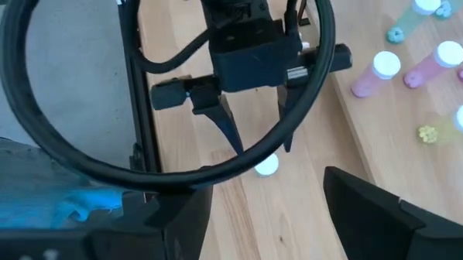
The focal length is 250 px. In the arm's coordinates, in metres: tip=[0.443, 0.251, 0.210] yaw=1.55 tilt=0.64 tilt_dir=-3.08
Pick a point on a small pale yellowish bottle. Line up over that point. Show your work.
Small pale yellowish bottle: pixel (461, 124)
Spot straight below the gripper: (266, 201)
Error right in the picture ~ 0.180 m
Error up in the picture ~ 0.065 m
Picture right, in the arm's axes = (cos(yaw), sin(yaw)) = (cos(1.55), sin(1.55)) = (0.021, 1.000)
Picture up, in the arm's axes = (-sin(yaw), cos(yaw)) = (-1.000, 0.021)
Move = error right * picture right + error up * picture up = 0.180 * (0.021, 1.000) + 0.065 * (-1.000, 0.021) = (-0.061, 0.181) m
Target = tip + move = (0.443, 0.251) + (-0.061, 0.181) = (0.382, 0.432) m
Length of the move = sqrt((-0.061)**2 + 0.181**2) = 0.191 m
Lined up before the move (within 0.02 m)? 0.191 >= 0.02, so no
